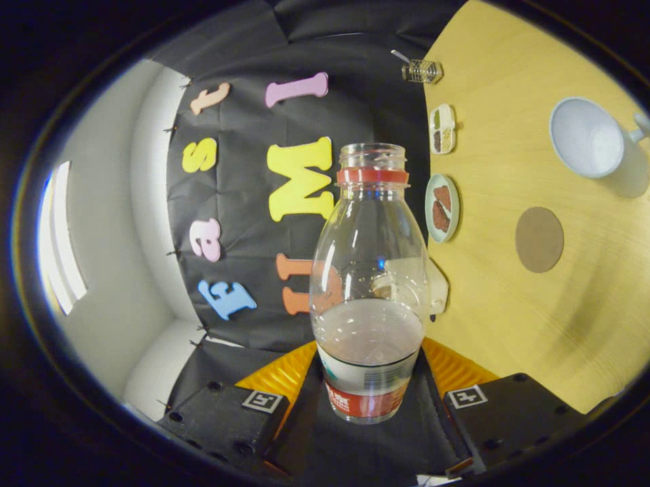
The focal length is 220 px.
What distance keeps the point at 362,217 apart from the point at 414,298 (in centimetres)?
4.5

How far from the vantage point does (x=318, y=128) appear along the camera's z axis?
0.744 meters

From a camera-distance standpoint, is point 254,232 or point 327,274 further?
point 254,232

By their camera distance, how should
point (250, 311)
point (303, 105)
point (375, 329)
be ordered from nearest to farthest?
point (375, 329) < point (303, 105) < point (250, 311)

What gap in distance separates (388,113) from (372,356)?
0.859 metres

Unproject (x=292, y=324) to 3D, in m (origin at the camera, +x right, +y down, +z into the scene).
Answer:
(-0.180, 0.465, 1.055)

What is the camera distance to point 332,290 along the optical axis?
8.9 cm

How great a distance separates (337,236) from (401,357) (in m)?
0.070

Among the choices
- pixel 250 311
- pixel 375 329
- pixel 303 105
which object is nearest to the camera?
pixel 375 329

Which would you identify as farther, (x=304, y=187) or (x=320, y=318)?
(x=304, y=187)

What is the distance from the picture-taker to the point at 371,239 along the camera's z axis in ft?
0.276

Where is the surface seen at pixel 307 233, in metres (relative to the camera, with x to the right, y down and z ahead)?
(-0.072, -0.048, 0.876)

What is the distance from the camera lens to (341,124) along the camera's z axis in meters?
0.718

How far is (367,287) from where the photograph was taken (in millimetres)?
84

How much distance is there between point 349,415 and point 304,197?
805 millimetres

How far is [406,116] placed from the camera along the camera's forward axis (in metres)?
0.643

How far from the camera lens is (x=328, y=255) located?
9.1 cm

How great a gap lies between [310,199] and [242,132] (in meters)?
0.491

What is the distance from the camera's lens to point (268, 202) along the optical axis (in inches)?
34.92

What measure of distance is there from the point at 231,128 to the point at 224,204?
0.408 metres

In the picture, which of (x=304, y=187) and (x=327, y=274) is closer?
(x=327, y=274)

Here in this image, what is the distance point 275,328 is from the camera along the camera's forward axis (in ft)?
3.610

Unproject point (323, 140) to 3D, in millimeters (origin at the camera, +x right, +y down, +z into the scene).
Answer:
(-19, -442, 750)
